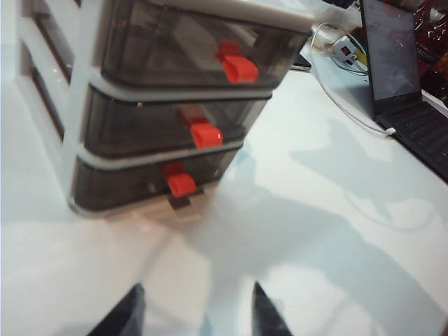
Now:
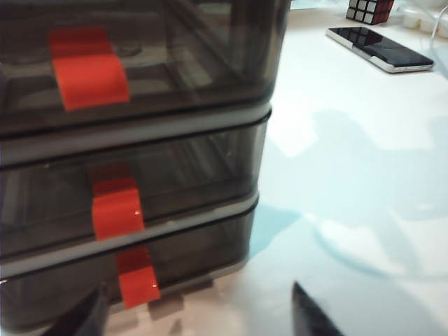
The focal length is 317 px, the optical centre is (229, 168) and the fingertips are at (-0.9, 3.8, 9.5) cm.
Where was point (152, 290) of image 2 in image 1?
[193, 186]
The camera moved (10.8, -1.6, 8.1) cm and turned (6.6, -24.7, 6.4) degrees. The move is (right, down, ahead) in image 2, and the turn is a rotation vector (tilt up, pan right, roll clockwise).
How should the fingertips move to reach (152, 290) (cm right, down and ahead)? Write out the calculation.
Match in image 1: (193, 186)
Lens distortion: small
Corrected for the turn = (193, 186) rotated by (-6.6, 24.7, -6.4) degrees = (338, 221)
Disparity in x = 338 − 152 = 186 px
Pixels from centre = 338 − 229 = 109 px
Depth = (focal length × move right − pixels from centre × move ahead) / disparity = (317 × 10.8 − 109 × 8.1) / 186 = (3423.6 − 882.9) / 186 = 2540.7 / 186 = 13.7 cm
Right of the camera = (x − centre x) × depth / focal length = (152 − 229) × 13.7 / 317 = -3.3 cm
Down from the camera = (y − centre y) × depth / focal length = (290 − 168) × 13.7 / 317 = 5.3 cm
Offset = (right, down, depth) − fingertips = (-3.3, 5.3, 13.7) − (-0.9, 3.8, 9.5) = (-2.4, 1.5, 4.2) cm
Between the fingers? no
